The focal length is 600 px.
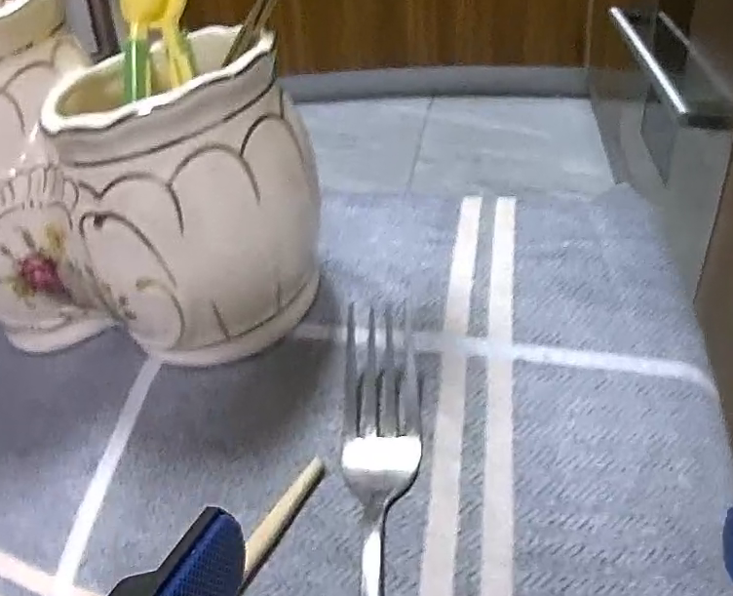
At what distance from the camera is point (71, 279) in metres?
0.192

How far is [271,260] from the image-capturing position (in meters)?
0.188

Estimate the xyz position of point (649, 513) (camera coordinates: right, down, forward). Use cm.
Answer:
(7.3, 5.7, 13.8)

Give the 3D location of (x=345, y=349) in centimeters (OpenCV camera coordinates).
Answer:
(-0.7, 1.7, 20.5)

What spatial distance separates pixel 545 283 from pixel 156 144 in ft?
0.465

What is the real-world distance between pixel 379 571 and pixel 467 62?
62.59 inches

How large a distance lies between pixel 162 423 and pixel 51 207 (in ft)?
0.263

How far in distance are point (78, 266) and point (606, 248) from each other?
195 millimetres

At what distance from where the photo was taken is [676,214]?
2.352ft

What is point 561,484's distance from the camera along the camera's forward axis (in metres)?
0.152

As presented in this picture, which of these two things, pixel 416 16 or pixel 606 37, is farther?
pixel 416 16

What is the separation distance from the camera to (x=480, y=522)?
0.147 m

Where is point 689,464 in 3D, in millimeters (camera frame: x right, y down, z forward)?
(90, 47, 147)

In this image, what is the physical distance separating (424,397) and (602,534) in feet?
0.224

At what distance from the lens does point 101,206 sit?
6.33 inches

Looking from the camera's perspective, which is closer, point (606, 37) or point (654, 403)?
point (654, 403)

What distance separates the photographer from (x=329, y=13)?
59.30 inches

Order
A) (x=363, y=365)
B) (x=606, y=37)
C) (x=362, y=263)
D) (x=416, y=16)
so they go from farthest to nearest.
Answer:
1. (x=416, y=16)
2. (x=606, y=37)
3. (x=362, y=263)
4. (x=363, y=365)

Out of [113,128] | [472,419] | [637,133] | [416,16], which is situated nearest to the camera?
[113,128]

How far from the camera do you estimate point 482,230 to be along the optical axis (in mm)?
242

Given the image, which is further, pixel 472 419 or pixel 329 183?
pixel 329 183

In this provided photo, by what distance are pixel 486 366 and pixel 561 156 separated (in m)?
1.238

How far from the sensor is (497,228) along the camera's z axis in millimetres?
242
